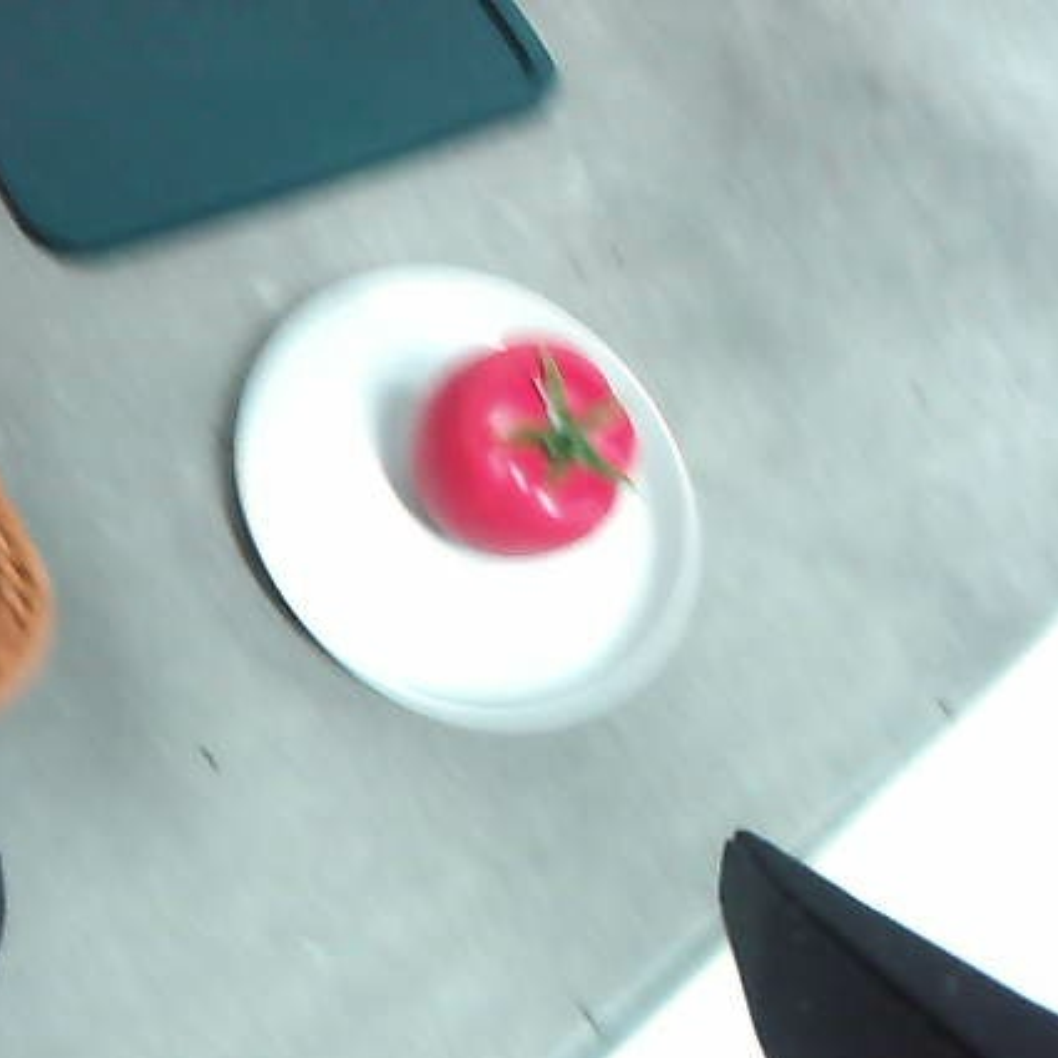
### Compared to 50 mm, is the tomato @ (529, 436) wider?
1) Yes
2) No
1

